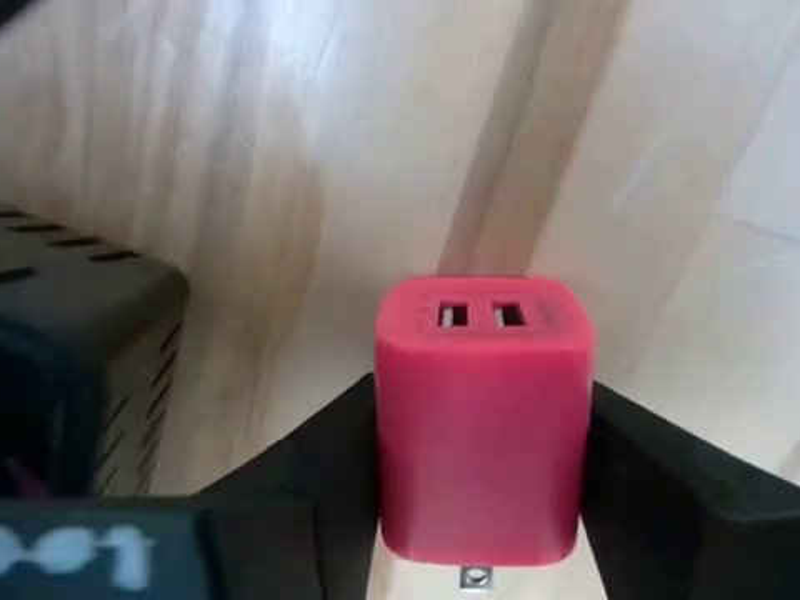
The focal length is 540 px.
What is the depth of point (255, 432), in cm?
12.2
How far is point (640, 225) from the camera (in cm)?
10.0
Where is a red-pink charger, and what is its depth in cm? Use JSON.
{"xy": [484, 339], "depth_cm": 7.9}
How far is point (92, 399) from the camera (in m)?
0.061
